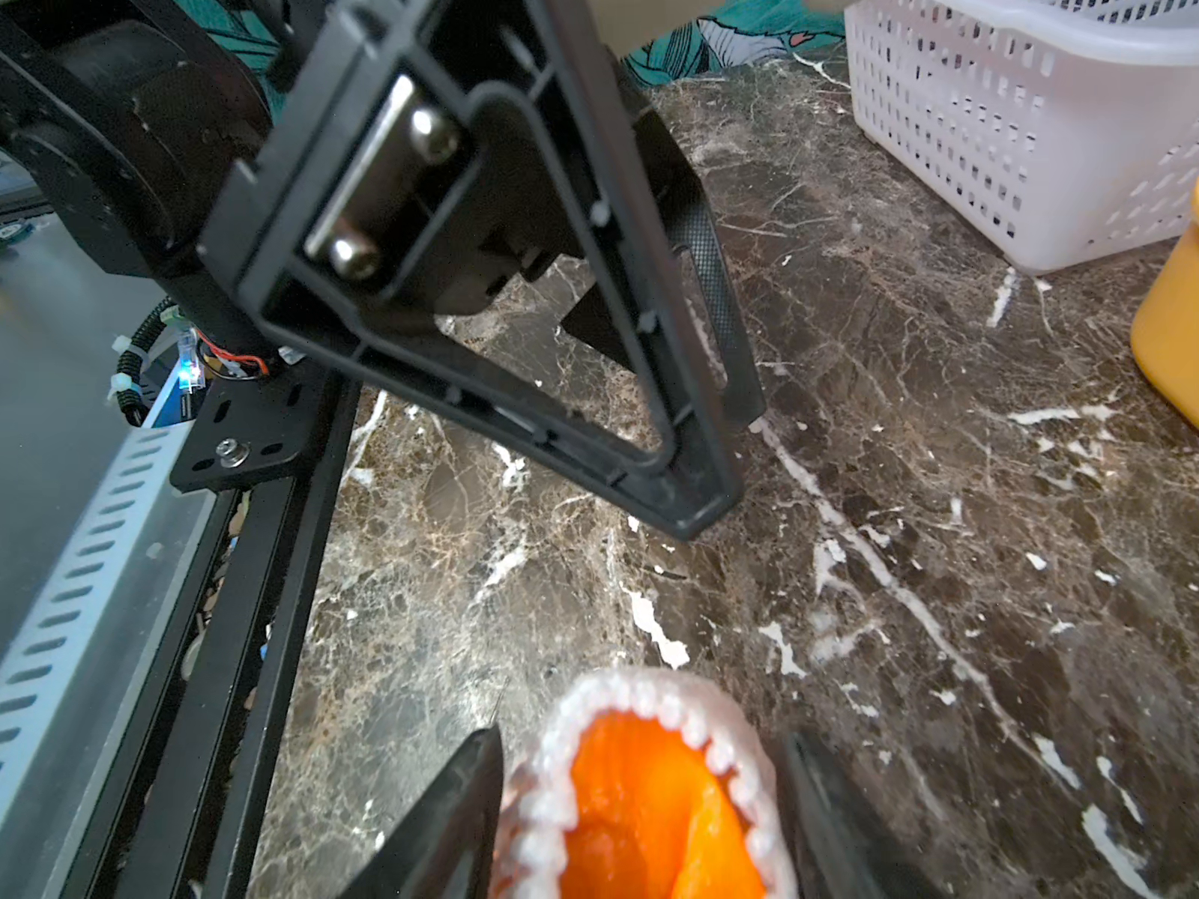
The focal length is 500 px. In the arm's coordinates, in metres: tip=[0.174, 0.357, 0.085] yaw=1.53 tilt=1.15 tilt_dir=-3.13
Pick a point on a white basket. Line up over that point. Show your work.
White basket: pixel (1058, 110)
Going straight down, the gripper lands at: (638, 750)
Gap right in the image ≈ 0.165 m
Gap up in the image ≈ 0.202 m
Image right, in the arm's axes = (cos(yaw), sin(yaw)) = (cos(1.53), sin(1.53)) = (0.041, 0.999)
Image up, in the arm's axes = (-sin(yaw), cos(yaw)) = (-0.999, 0.041)
Move = gap right × image right + gap up × image up = 0.165 × (0.041, 0.999) + 0.202 × (-0.999, 0.041) = (-0.195, 0.173) m
Target = tip + move = (0.174, 0.357) + (-0.195, 0.173) = (-0.021, 0.530) m
Distance to move = √((-0.195)² + 0.173²) = 0.261 m
Already lined up (within 0.02 m)? 0.261 ≥ 0.02, so no
